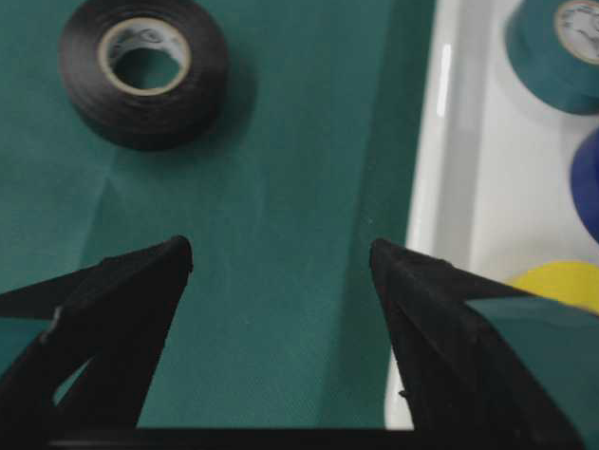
The spot at (421, 24) appears at a camera distance of 31.0 centimetres.
The picture puts the spot at (589, 386) at a depth of 7.9 centimetres.
Comparing how far the spot at (573, 229) and the spot at (533, 308) are from the camera, the farther is the spot at (573, 229).
Of the two, the spot at (316, 359) and the spot at (467, 141), the one nearest the camera is the spot at (316, 359).
The spot at (159, 80) has a depth from the camera of 27.7 centimetres.
